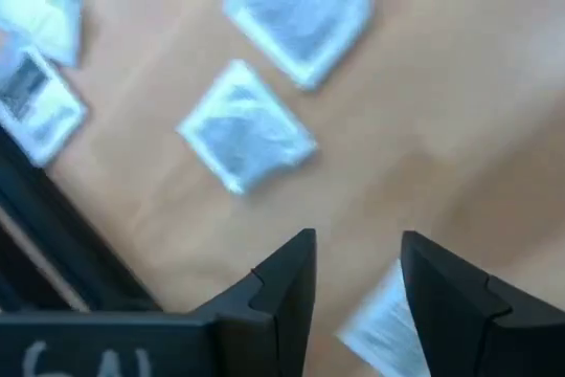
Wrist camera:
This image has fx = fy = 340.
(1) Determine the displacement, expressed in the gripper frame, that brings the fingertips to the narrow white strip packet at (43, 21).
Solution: Left: 16.5 cm, up: 7.9 cm, forward: 10.2 cm.
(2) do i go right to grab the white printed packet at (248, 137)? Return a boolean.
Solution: False
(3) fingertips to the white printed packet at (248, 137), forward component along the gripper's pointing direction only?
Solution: Roughly 6.9 cm.
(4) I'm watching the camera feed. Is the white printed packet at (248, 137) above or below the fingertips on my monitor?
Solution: Above.
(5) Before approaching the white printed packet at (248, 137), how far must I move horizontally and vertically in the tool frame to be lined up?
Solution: Left: 5.2 cm, up: 2.3 cm.
